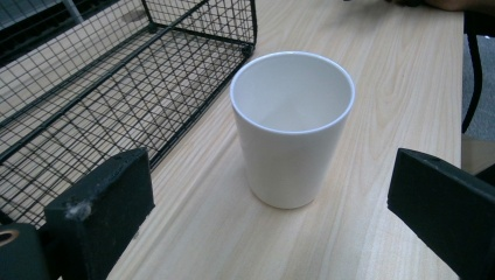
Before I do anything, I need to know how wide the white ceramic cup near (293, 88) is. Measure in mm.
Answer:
63 mm, roughly.
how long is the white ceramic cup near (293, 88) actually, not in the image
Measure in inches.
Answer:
4 in or so.
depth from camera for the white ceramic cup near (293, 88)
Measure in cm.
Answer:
Estimated at 19 cm.
